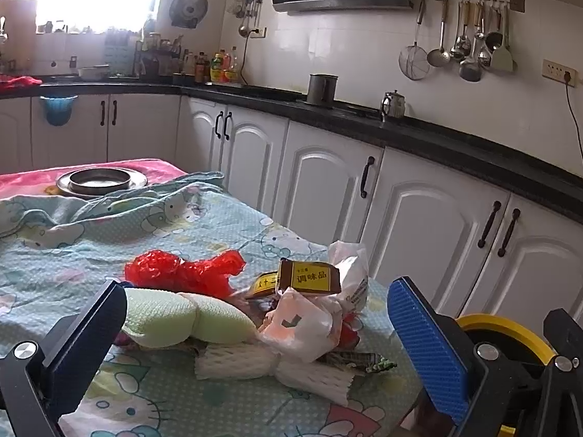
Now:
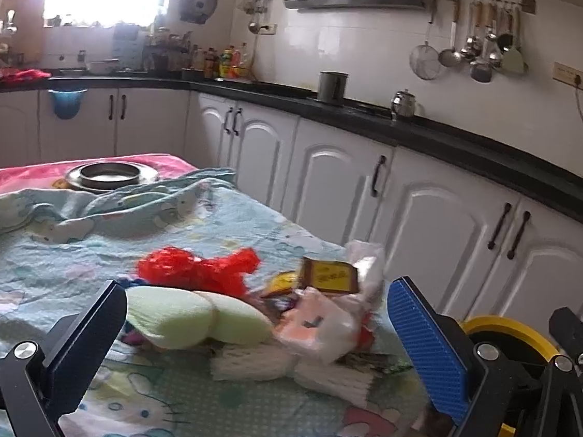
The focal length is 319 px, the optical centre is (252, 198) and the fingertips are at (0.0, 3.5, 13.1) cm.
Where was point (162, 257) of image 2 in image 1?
[147, 260]
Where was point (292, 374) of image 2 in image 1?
[274, 373]
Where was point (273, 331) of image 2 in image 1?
[256, 331]
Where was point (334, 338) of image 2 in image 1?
[313, 337]
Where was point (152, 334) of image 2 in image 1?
[136, 333]
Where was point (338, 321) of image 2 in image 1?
[316, 320]
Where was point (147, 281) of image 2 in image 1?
[133, 283]
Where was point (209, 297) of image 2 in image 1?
[193, 298]
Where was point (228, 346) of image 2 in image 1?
[211, 346]
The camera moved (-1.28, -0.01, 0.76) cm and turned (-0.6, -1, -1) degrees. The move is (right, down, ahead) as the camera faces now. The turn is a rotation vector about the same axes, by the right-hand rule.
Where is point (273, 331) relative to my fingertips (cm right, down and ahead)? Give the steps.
Same point in image 1: (256, 331)
Lens distortion: too large to triangulate
Estimated depth ≈ 26.5 cm
Right of the camera ≈ 1.9 cm
Down from the camera ≈ 11.8 cm
Offset = (right, down, depth) − fingertips = (1.9, 11.8, 26.5) − (0.0, 3.5, 13.1) = (1.9, 8.3, 13.4) cm
Would closing now pinch that exact spot? no
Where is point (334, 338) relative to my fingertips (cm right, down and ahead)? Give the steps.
Same point in image 1: (313, 337)
Lens distortion: too large to triangulate
Estimated depth ≈ 21.9 cm
Right of the camera ≈ 6.2 cm
Down from the camera ≈ 10.6 cm
Offset = (right, down, depth) − fingertips = (6.2, 10.6, 21.9) − (0.0, 3.5, 13.1) = (6.2, 7.1, 8.8) cm
Would closing now pinch that exact spot? no
